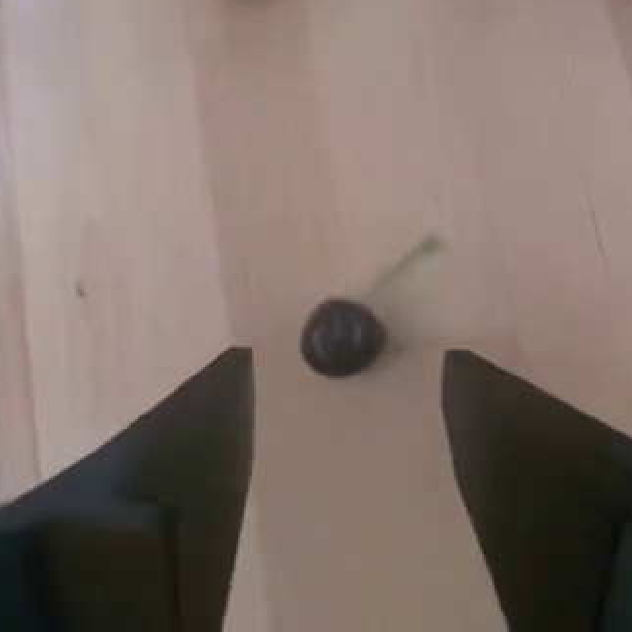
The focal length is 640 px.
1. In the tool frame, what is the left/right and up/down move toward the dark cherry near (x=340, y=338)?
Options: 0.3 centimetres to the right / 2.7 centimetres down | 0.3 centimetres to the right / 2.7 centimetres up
0.3 centimetres to the right / 2.7 centimetres down
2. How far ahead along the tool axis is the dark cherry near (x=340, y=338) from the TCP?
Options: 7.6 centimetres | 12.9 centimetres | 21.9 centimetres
7.6 centimetres
